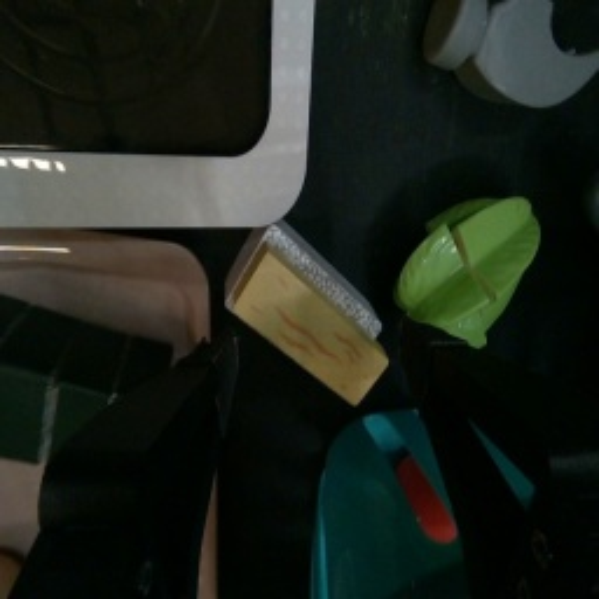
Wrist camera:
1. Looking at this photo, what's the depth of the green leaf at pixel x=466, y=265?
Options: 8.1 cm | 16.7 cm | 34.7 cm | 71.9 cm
16.7 cm
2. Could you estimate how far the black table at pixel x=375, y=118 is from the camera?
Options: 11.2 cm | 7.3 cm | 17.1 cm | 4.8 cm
17.1 cm
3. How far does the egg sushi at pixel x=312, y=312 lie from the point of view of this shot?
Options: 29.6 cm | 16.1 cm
16.1 cm
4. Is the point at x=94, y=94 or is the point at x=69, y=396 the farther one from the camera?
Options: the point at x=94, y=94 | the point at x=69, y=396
the point at x=69, y=396
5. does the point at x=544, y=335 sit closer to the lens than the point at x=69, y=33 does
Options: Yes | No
No
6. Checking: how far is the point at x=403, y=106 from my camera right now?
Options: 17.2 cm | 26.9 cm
17.2 cm
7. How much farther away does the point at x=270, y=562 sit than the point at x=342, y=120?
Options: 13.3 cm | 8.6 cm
8.6 cm
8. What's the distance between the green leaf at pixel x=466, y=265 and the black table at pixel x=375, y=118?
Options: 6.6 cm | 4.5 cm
6.6 cm
